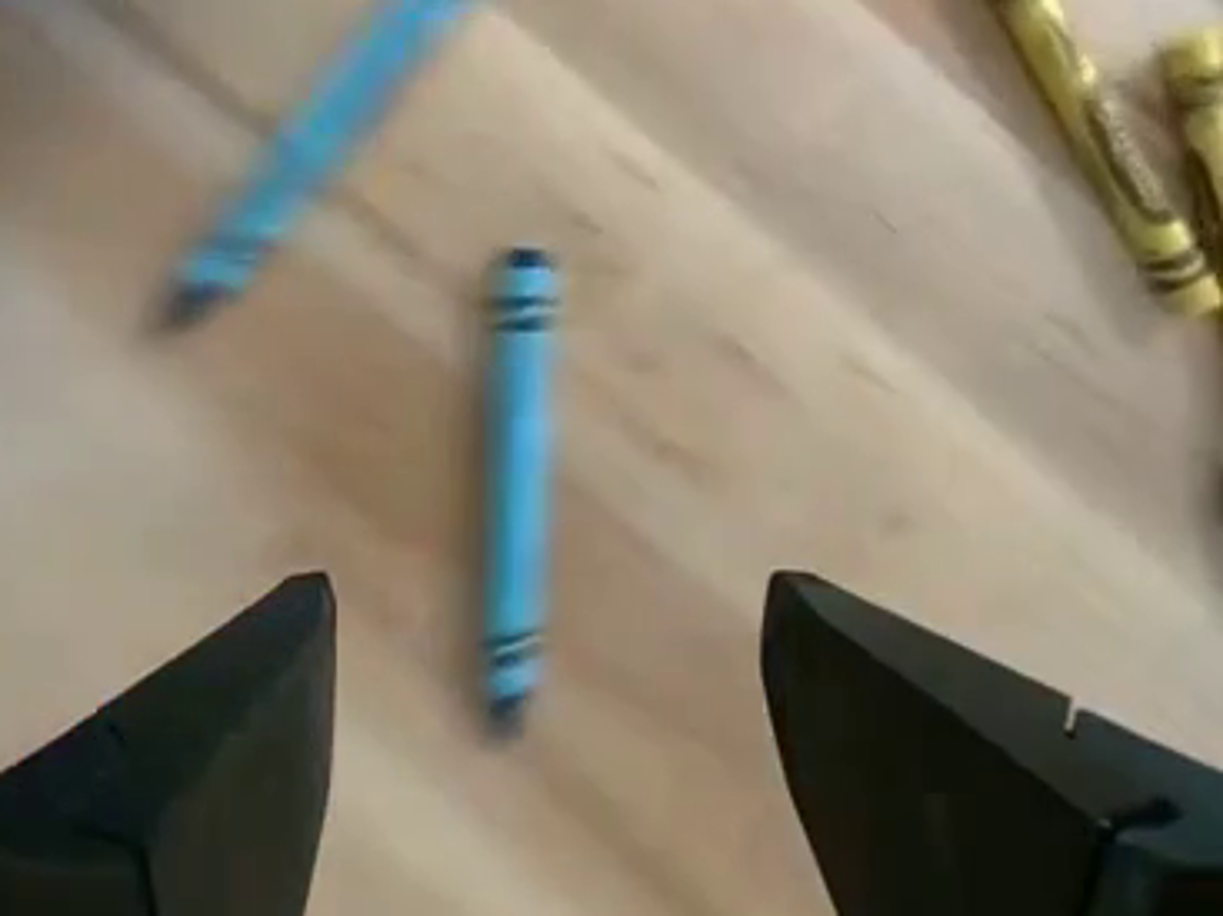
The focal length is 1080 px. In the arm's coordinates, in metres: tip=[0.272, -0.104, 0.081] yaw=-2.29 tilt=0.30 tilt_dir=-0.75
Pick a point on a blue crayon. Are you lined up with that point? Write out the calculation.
Blue crayon: pixel (518, 474)
Going straight down, the gripper lands at: (517, 497)
Offset right in the picture ~ 0.000 m
Offset up in the picture ~ 0.004 m
Picture right, in the arm's axes = (cos(yaw), sin(yaw)) = (cos(-2.29), sin(-2.29)) = (-0.659, -0.752)
Picture up, in the arm's axes = (-sin(yaw), cos(yaw)) = (0.752, -0.659)
Move = offset right * picture right + offset up * picture up = 0.000 * (-0.659, -0.752) + 0.004 * (0.752, -0.659) = (0.003, -0.003) m
Goal = tip + move = (0.272, -0.104) + (0.003, -0.003) = (0.275, -0.107) m
Length of the move = sqrt(0.003**2 + (-0.003)**2) = 0.004 m
Lined up (within 0.02 m)? 0.004 < 0.02, so yes
